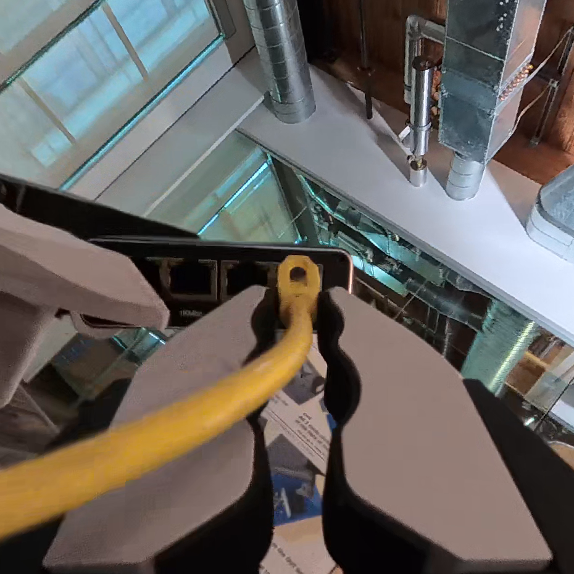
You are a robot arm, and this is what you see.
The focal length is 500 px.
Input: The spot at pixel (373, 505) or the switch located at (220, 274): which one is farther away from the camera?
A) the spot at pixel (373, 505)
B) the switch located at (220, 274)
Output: B)
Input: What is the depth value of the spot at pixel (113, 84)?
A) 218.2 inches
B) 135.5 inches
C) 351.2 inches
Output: B)
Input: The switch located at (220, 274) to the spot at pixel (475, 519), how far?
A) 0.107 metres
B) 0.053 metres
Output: A)
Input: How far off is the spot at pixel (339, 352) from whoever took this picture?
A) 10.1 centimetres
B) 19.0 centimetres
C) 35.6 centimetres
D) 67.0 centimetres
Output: A)
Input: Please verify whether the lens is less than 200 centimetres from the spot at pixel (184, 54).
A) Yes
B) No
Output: B)
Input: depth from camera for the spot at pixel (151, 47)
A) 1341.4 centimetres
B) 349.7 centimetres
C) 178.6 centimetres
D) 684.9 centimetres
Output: B)
